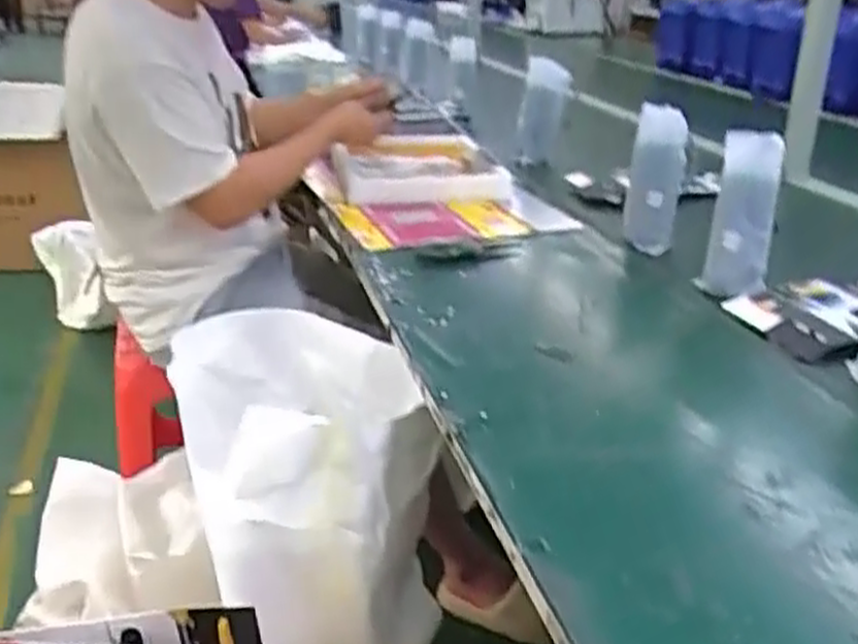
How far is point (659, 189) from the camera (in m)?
1.177
